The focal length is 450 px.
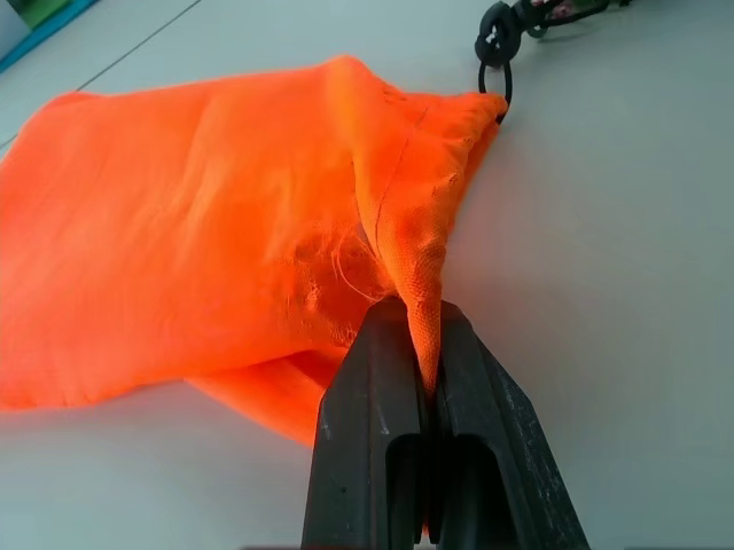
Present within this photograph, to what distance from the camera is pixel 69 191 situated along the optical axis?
17.5cm

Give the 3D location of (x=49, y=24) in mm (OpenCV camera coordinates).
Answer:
(-262, -209, 374)

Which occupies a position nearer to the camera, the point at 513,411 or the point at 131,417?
the point at 513,411

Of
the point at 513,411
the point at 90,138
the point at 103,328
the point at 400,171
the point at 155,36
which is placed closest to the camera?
the point at 513,411

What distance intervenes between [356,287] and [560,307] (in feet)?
0.167

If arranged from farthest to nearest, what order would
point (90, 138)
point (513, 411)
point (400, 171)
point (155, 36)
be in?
point (155, 36) > point (90, 138) > point (400, 171) > point (513, 411)

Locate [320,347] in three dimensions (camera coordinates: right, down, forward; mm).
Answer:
(-10, 16, 103)

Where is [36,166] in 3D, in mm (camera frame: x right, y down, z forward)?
(-138, -46, 189)

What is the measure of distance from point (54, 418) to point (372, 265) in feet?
0.392

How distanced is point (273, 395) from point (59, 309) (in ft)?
0.275

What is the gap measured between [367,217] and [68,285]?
11.2cm

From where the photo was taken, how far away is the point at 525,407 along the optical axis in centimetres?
6.4

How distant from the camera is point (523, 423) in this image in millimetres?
62

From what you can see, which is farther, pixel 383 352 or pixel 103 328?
pixel 103 328

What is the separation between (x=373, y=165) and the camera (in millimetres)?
105

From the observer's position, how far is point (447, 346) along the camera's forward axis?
71 mm

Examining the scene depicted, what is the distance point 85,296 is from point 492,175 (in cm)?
13.3

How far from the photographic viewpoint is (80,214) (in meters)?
0.166

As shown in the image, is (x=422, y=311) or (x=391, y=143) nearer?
(x=422, y=311)

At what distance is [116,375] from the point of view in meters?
0.133

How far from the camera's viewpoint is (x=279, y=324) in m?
0.106

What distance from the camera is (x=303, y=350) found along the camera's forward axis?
0.346ft
